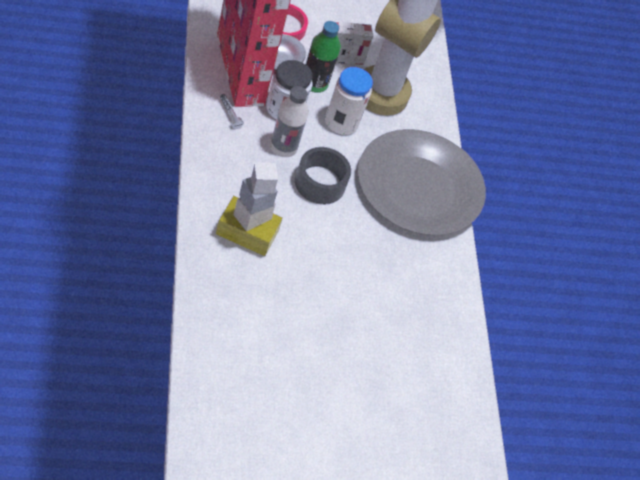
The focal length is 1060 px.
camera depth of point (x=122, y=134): 3.04 m
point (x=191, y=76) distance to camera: 2.01 m
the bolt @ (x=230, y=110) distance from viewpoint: 1.96 m
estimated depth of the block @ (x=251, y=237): 1.79 m
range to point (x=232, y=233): 1.80 m
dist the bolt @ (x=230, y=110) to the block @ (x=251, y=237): 0.30 m
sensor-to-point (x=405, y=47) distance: 1.92 m
